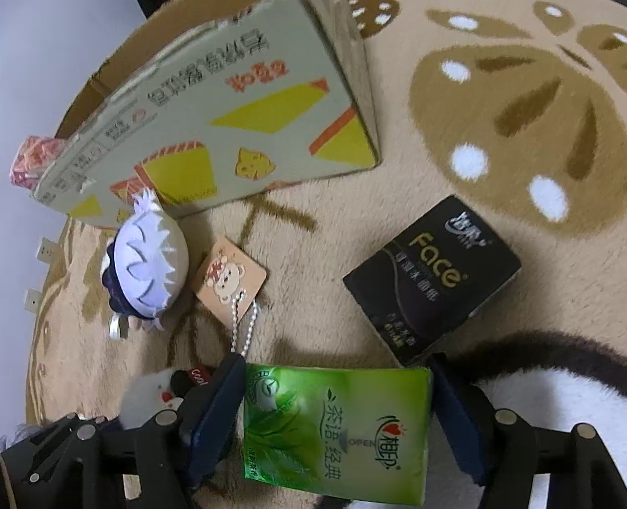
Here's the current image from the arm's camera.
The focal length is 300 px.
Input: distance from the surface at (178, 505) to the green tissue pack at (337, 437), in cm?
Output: 6.4
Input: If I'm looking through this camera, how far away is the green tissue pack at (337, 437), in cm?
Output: 9.3
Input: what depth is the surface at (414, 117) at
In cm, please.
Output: 16.1
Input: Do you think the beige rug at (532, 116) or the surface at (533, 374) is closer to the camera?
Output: surface at (533, 374)
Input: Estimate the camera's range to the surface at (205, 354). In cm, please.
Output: 16.5
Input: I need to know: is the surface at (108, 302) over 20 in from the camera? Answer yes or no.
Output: no
